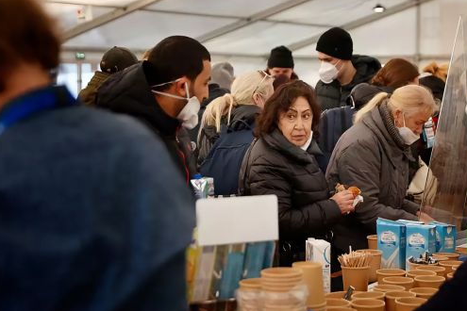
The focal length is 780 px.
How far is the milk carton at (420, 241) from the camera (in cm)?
292.0
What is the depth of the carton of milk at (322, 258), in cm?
248.2
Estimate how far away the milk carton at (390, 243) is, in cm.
293.8
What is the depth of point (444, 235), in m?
3.064
